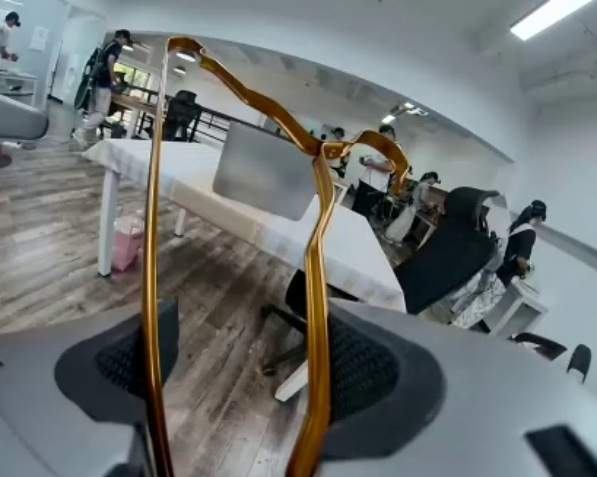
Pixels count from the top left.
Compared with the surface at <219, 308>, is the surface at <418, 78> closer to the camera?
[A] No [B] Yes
A

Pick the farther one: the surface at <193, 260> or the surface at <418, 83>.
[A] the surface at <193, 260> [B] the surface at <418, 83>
B

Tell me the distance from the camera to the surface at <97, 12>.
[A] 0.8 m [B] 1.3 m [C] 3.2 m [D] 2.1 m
D

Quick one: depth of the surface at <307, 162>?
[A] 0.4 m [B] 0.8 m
B

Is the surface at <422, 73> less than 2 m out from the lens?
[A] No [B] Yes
A

